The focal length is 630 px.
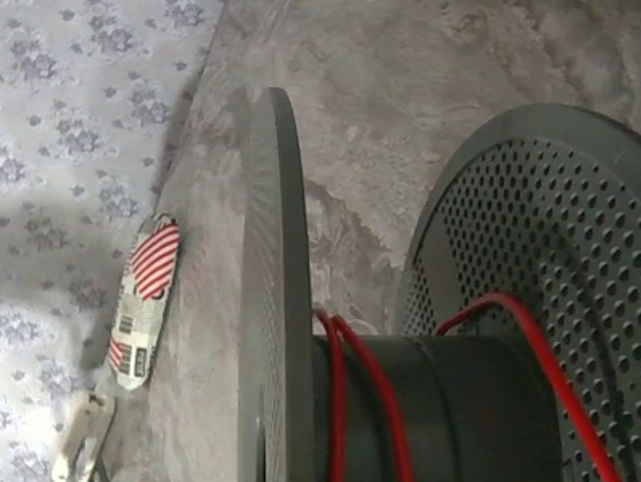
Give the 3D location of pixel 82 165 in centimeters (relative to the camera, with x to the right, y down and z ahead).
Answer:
(-27.0, -8.6, 71.2)

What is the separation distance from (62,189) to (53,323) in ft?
0.53

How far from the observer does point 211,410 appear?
1.414 ft

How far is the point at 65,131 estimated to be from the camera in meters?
0.70

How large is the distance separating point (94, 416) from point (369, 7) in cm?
46.0

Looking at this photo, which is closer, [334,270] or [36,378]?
[334,270]

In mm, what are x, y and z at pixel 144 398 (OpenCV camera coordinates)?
(-162, 145, 560)

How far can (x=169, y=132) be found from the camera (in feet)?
2.46

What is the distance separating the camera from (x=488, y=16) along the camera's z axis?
0.30 m

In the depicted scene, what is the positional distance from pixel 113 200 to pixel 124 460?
1.025 feet

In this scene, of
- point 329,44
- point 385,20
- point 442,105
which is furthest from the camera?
point 329,44

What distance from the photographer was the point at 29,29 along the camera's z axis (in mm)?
661

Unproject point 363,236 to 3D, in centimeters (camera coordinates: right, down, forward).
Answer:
(2.2, -0.2, 33.7)

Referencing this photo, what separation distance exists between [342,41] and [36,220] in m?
0.45

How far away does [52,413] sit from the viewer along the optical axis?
75.4cm

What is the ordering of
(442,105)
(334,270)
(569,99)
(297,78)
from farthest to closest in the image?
(297,78) > (334,270) > (442,105) > (569,99)

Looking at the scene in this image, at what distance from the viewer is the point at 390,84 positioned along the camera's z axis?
360 millimetres

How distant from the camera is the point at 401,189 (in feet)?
1.05

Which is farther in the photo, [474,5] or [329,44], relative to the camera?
[329,44]

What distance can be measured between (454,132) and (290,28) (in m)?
0.26

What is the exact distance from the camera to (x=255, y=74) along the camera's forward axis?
0.55m

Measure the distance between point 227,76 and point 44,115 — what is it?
8.83 inches
